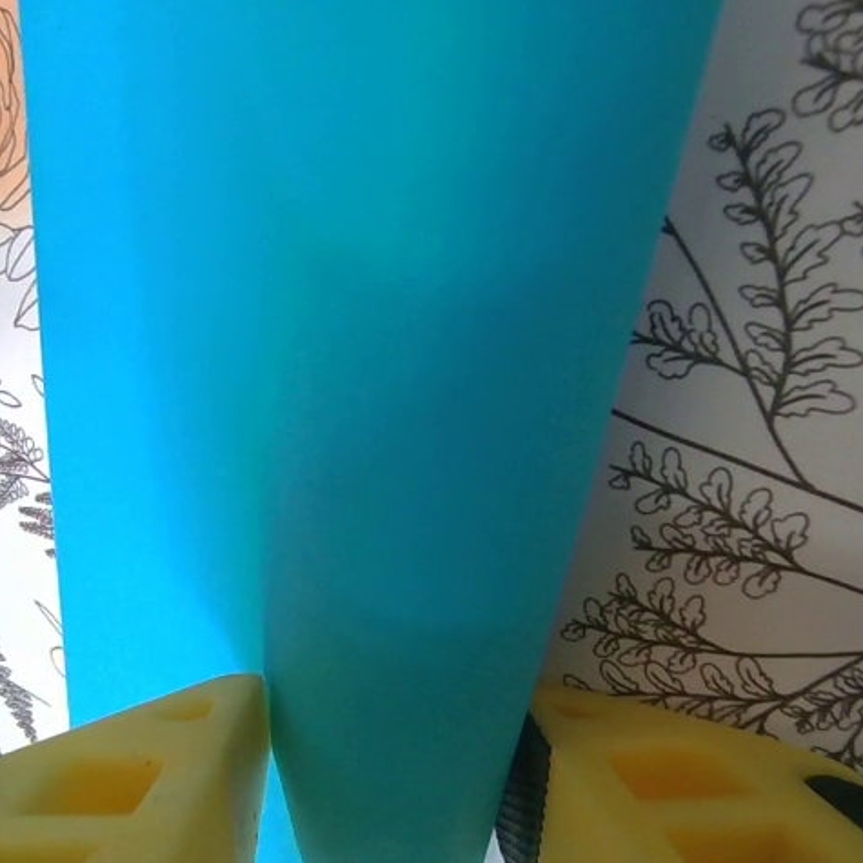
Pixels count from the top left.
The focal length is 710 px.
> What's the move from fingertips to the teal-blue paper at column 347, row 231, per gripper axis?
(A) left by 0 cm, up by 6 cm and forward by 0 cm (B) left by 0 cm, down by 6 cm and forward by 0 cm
(A) left by 0 cm, up by 6 cm and forward by 0 cm
